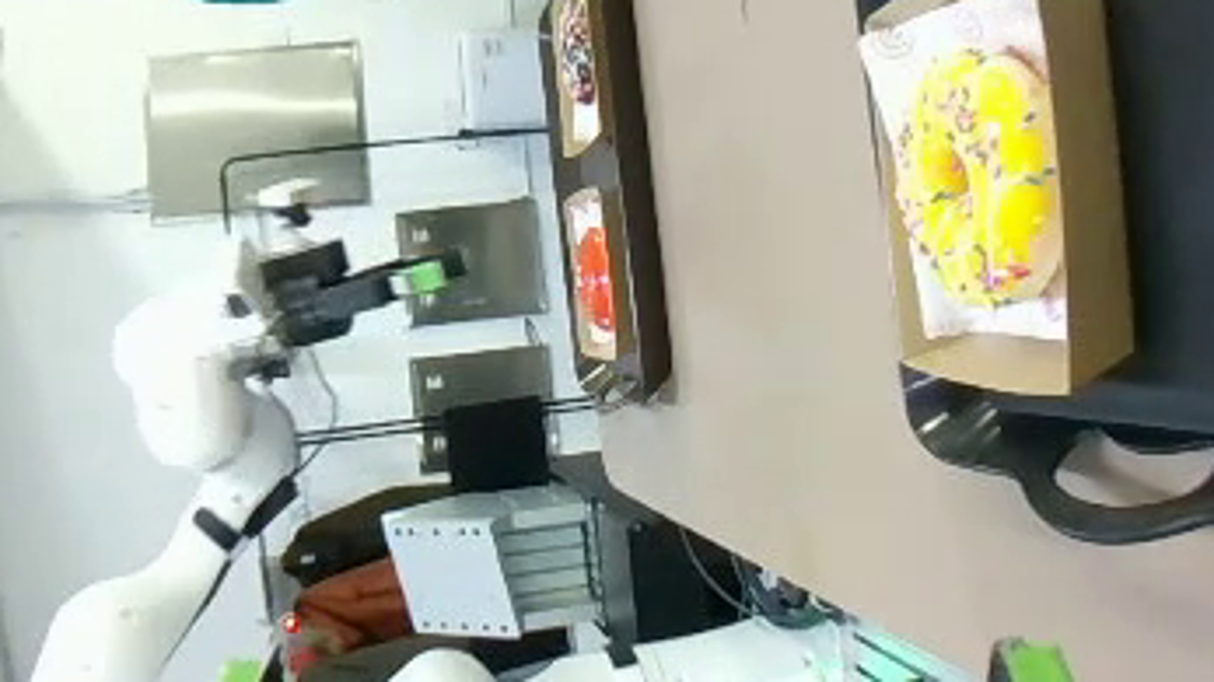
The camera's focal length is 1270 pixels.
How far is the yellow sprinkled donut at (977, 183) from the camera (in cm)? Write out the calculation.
Real span ≈ 8.9 cm
Edge pixels: (968, 53), (986, 304)
Span in the image = √((986 − 968)² + (304 − 53)²) = 252 px
Depth = focal length × real span / span in the image = 1270 × 8.9 / 252 = 44.9 cm
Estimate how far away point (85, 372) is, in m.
4.135
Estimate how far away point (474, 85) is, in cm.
439.4
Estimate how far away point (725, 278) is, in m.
0.843
